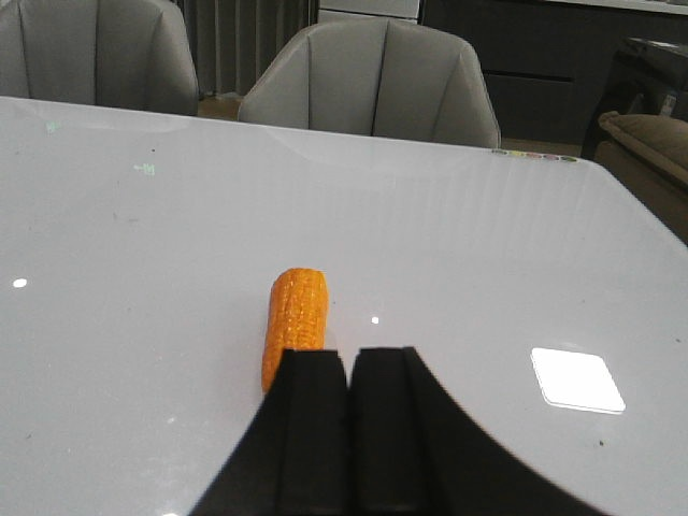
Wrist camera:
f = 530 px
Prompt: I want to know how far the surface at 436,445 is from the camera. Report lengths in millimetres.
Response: 80 mm

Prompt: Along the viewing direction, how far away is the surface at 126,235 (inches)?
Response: 20.3 in

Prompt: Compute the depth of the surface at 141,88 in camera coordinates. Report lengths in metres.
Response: 1.126 m

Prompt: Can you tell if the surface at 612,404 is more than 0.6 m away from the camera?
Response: no

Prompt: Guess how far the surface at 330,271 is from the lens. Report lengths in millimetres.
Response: 489 mm

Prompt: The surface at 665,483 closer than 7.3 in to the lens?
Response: no

